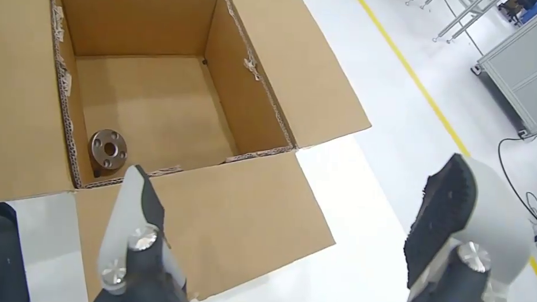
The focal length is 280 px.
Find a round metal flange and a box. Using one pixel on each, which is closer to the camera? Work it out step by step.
Round metal flange: pixel (109, 152), depth ≈ 39.2 cm
Box: pixel (129, 35), depth ≈ 45.5 cm
Comparison: 39.2 < 45.5
Answer: round metal flange
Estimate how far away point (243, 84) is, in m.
0.440
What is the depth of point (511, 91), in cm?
276.8
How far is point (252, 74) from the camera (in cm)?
40.8
